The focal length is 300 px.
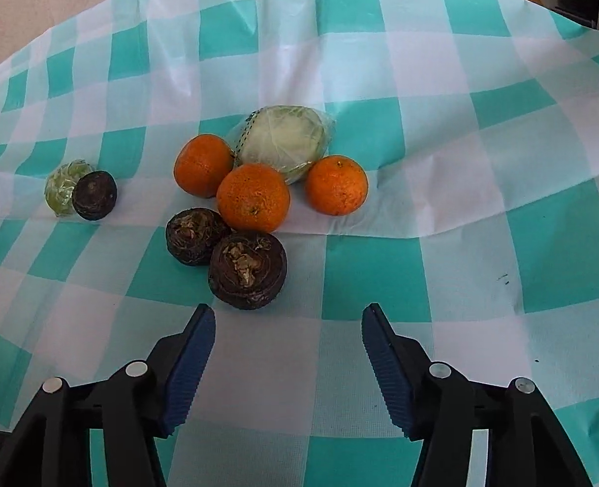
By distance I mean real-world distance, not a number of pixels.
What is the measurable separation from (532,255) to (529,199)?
2.9cm

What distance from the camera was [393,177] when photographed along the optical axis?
0.638 feet

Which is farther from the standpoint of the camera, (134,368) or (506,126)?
(506,126)

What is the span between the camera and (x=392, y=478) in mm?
93

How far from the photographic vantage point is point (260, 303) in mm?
144

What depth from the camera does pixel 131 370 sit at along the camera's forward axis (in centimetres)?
7.1

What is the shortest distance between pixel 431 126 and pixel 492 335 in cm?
14.6

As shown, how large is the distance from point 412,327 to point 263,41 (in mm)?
241

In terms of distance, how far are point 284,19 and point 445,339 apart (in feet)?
0.845

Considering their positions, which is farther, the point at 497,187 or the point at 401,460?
the point at 497,187

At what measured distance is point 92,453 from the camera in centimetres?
9.5

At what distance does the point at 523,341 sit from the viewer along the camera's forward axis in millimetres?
122

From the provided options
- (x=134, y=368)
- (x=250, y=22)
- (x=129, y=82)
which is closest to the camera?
(x=134, y=368)

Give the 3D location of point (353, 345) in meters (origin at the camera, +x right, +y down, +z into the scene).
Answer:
(0.026, 0.048, 0.136)

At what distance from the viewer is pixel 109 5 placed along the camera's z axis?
20.0 centimetres

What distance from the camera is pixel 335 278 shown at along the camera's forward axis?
0.161 metres

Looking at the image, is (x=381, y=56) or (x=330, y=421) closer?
(x=330, y=421)

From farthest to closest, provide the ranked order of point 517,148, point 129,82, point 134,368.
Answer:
1. point 129,82
2. point 517,148
3. point 134,368

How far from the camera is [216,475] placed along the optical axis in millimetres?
96

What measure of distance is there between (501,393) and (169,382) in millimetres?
90

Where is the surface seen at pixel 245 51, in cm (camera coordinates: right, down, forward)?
(-4.5, -16.5, 22.0)

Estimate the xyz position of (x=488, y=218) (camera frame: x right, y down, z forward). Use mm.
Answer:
(106, -13, 146)

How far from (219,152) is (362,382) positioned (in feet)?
0.528
